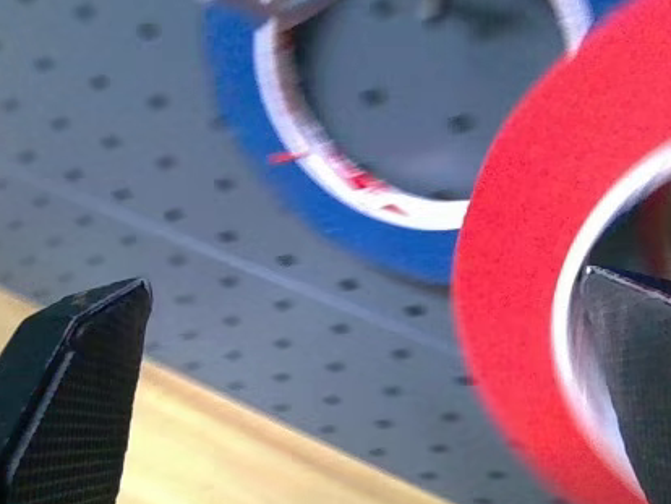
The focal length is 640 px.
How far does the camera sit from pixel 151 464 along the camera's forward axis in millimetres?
284

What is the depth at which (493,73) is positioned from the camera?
144 millimetres

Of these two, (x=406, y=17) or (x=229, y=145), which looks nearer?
(x=406, y=17)

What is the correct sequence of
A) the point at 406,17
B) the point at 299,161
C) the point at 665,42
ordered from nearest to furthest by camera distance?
the point at 665,42
the point at 406,17
the point at 299,161

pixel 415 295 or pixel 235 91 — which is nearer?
pixel 235 91

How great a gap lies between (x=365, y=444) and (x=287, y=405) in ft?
0.128

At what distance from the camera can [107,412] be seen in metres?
0.081

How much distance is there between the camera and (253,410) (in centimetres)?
30.7

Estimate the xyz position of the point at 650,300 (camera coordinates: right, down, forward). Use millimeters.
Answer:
(42, 7, 87)

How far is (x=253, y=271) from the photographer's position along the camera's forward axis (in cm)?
23.8

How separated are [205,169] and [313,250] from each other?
0.046m

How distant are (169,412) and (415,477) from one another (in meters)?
0.119

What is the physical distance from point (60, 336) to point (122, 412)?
19 millimetres

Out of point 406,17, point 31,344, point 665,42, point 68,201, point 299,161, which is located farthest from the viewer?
point 68,201

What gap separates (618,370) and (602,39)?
52 millimetres

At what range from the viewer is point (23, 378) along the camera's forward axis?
2.60 inches

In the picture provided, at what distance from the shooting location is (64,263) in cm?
30.1

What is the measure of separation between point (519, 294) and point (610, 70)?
0.043 metres

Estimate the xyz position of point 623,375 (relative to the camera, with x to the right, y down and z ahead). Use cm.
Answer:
(4.2, 1.8, 9.3)

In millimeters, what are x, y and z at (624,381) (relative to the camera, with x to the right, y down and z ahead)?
(41, 19, 93)

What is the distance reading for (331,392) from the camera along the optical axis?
0.267 metres

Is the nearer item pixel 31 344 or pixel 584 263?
pixel 31 344

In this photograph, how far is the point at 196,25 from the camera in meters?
0.176
